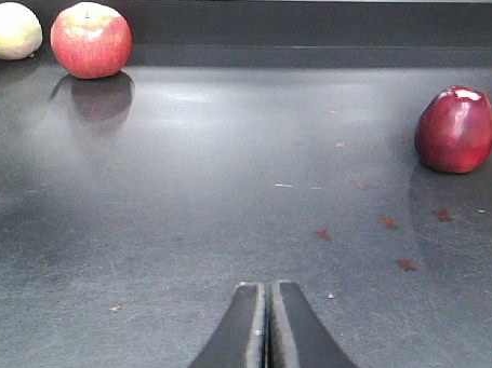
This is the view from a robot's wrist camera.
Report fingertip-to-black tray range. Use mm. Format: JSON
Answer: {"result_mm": 378}
